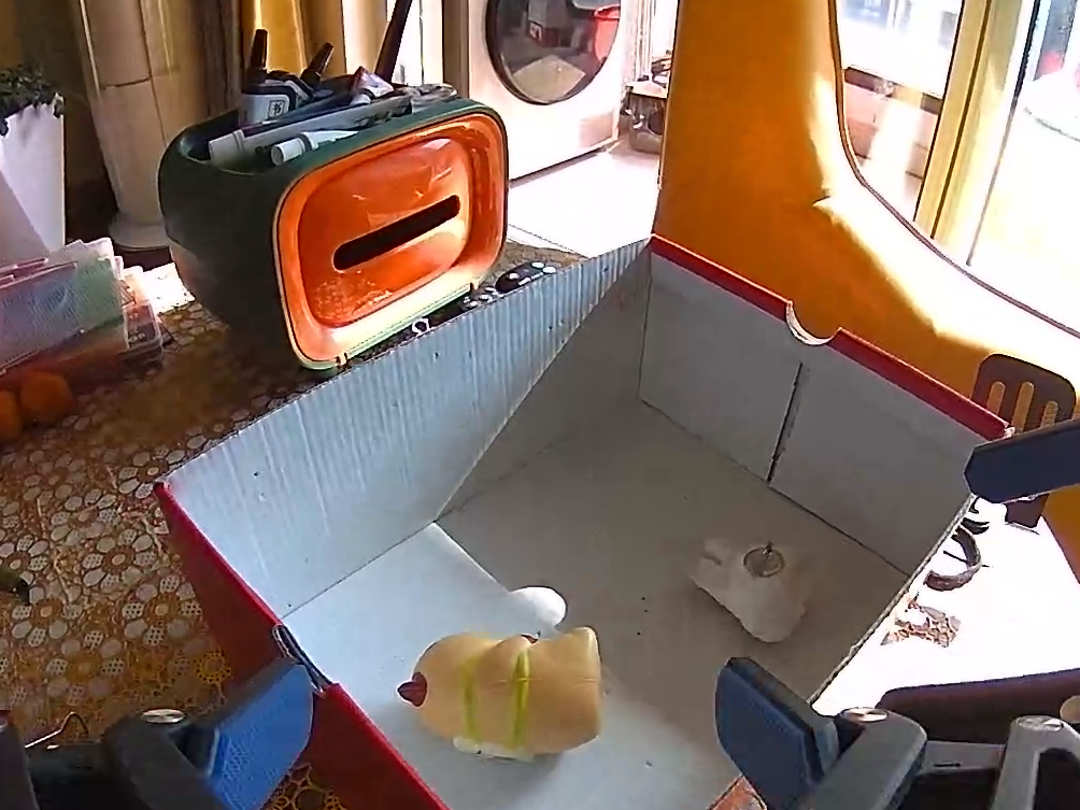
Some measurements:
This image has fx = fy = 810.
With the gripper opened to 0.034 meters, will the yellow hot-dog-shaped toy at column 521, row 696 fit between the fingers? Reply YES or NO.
NO
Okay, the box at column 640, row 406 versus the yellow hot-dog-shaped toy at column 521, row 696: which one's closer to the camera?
The yellow hot-dog-shaped toy sits closer.
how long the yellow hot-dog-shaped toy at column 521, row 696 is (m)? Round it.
It's 0.07 meters long.
